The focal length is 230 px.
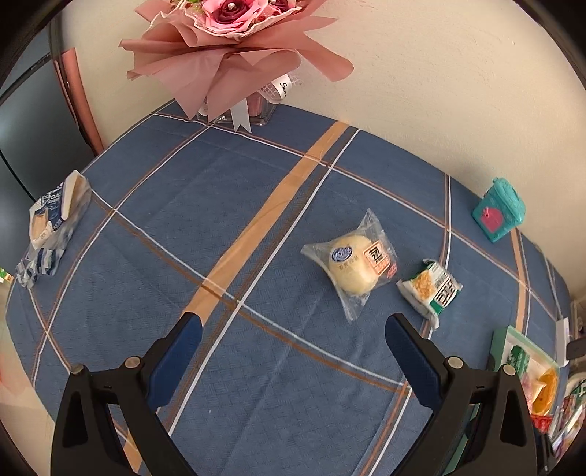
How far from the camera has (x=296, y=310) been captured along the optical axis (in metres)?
0.209

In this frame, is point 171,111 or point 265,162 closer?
point 265,162

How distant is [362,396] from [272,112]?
0.457 m

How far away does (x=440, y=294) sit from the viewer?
200mm

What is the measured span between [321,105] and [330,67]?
15.0 cm

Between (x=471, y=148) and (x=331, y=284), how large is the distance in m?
0.364

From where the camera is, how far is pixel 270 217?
0.255 metres

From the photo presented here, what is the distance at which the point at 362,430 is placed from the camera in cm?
15.7

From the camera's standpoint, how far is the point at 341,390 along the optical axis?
17.6cm

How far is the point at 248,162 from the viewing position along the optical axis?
0.974 ft

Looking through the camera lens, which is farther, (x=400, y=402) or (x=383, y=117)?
(x=383, y=117)

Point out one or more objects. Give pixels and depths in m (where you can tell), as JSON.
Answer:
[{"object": "blue-and-white pack", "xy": [55, 216]}, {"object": "green-and-white packet", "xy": [433, 289], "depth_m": 0.203}, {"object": "desk", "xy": [256, 385], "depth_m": 0.174}]

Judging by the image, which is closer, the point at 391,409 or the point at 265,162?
the point at 391,409

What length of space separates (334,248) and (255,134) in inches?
10.06

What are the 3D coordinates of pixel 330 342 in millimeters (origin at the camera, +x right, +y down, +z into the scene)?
(37, 85, 198)

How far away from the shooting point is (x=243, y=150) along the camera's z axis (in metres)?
0.309

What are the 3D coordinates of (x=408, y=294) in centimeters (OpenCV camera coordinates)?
(12.1, 4.4, 20.8)

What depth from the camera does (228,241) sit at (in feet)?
0.777
